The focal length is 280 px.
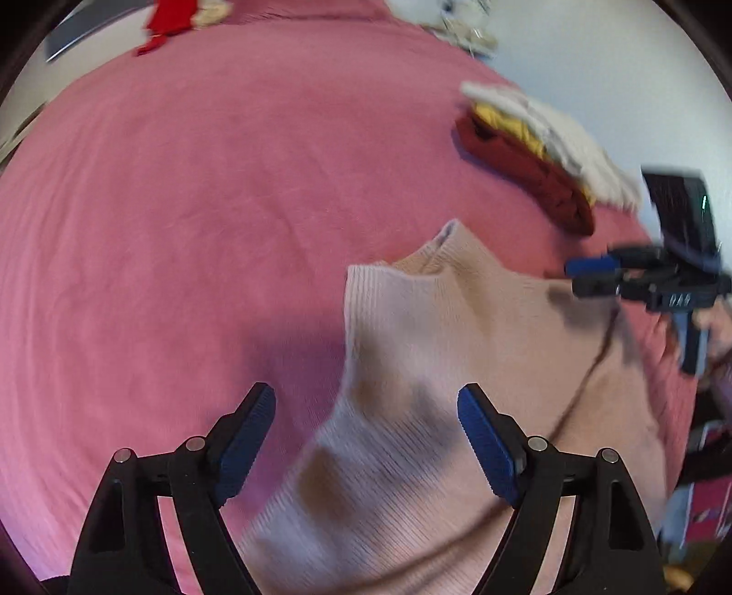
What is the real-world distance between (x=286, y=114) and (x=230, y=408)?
29.7cm

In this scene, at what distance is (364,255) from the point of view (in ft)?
0.642

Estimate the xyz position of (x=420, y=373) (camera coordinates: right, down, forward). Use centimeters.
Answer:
(3.3, 3.9, 16.0)

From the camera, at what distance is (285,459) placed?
0.137 meters

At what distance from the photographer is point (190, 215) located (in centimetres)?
18.3

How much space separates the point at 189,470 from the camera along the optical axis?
0.056 m

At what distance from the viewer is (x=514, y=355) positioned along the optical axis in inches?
7.27

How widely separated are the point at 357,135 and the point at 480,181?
0.139m

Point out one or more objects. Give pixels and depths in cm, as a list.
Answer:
- pale pink sweater [457,366]: 16.6 cm
- pink bed [182,206]: 18.6 cm

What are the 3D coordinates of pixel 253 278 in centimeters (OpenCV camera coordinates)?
(-7.3, -1.9, 17.4)

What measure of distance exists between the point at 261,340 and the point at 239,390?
0.033 meters

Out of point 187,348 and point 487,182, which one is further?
point 487,182

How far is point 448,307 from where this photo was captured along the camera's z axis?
6.88 inches

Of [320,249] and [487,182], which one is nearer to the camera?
[320,249]

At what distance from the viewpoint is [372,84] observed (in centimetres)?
31.6

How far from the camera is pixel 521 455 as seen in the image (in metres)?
0.066

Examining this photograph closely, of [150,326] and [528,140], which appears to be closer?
[150,326]

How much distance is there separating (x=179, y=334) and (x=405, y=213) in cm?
19.2
